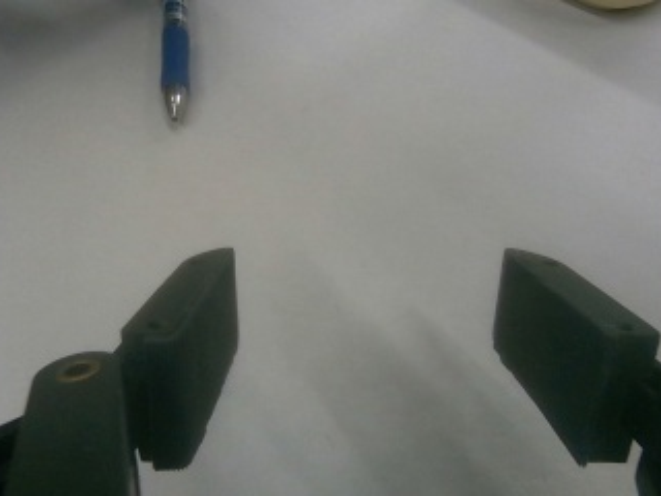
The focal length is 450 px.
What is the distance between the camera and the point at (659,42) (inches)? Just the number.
7.4

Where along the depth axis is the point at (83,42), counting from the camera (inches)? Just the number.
8.5

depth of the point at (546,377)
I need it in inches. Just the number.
3.1

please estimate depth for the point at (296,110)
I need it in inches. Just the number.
7.2

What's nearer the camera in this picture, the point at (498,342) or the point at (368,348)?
point at (498,342)

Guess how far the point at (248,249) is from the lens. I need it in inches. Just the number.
5.9

